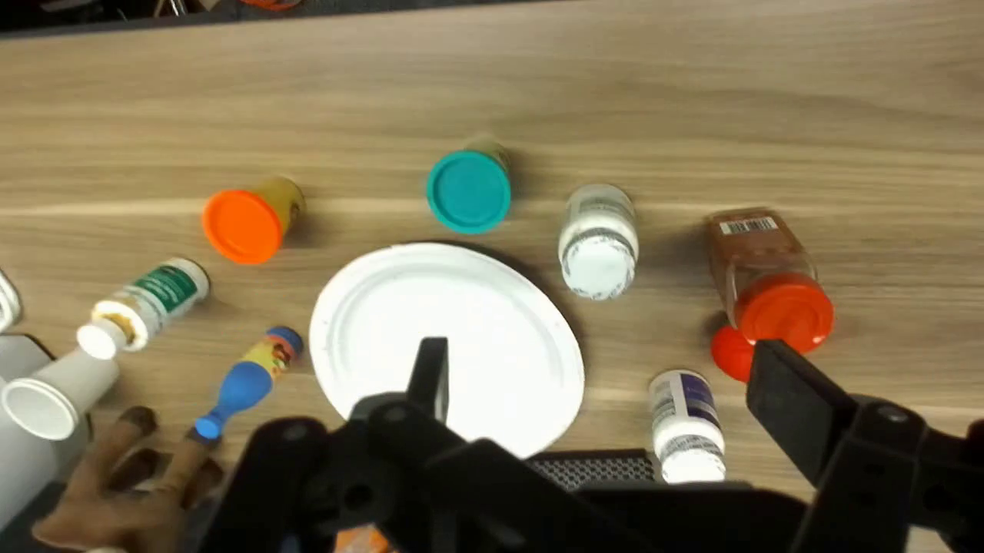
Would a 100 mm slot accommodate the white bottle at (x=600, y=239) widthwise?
Yep.
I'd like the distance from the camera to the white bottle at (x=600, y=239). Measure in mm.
About 299 mm.
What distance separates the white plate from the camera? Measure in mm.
About 430 mm.
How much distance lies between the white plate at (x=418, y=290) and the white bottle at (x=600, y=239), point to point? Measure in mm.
About 175 mm.
